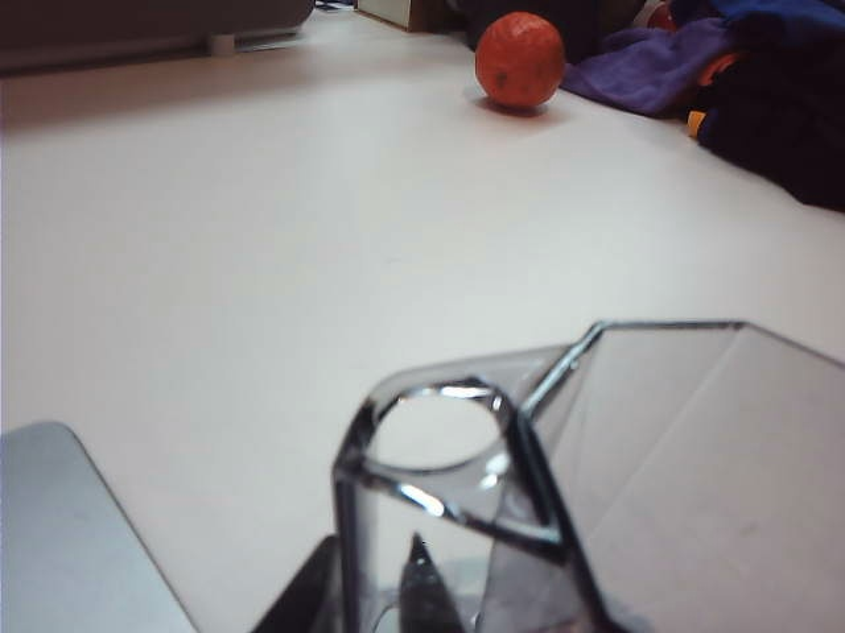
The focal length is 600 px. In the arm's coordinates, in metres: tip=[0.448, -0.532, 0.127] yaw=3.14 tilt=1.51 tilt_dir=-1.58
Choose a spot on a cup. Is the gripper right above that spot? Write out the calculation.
Cup: at (662, 476)
Spot straight below the gripper: below the picture
Offset right in the picture ~ 0.101 m
Offset up in the picture ~ 0.097 m
Picture right, in the arm's axes = (cos(yaw), sin(yaw)) = (cos(3.14), sin(3.14)) = (-1.000, 0.002)
Picture up, in the arm's axes = (-sin(yaw), cos(yaw)) = (-0.002, -1.000)
Move = offset right * picture right + offset up * picture up = 0.101 * (-1.000, 0.002) + 0.097 * (-0.002, -1.000) = (-0.101, -0.097) m
Goal = tip + move = (0.448, -0.532) + (-0.101, -0.097) = (0.347, -0.629) m
Length of the move = sqrt((-0.101)**2 + (-0.097)**2) = 0.140 m
Lined up (within 0.02 m)? 0.140 >= 0.02, so no
